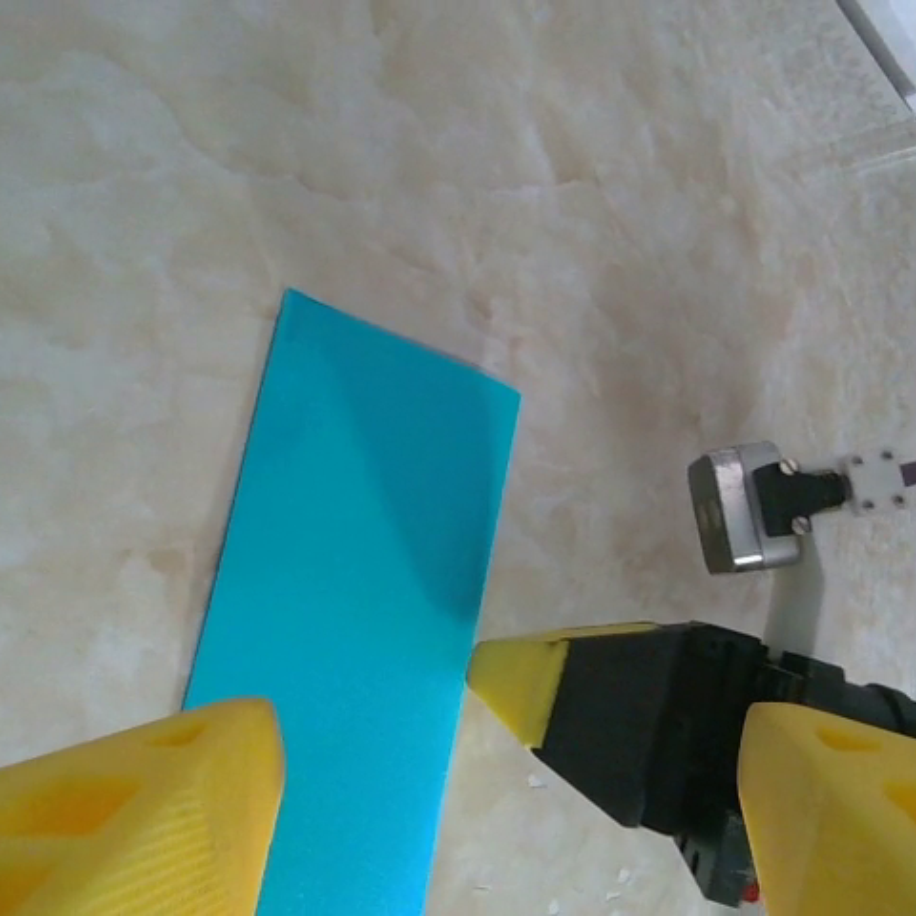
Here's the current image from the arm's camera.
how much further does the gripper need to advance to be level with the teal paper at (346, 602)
That'd be 12.3 cm.
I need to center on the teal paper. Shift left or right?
Left!
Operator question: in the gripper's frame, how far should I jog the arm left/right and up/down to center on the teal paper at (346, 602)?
You'd move 5.1 cm left and 7.0 cm down.
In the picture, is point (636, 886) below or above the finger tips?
In the picture, point (636, 886) is below the finger tips.
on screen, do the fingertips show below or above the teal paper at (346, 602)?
In the camera image, the fingertips are below the teal paper at (346, 602).
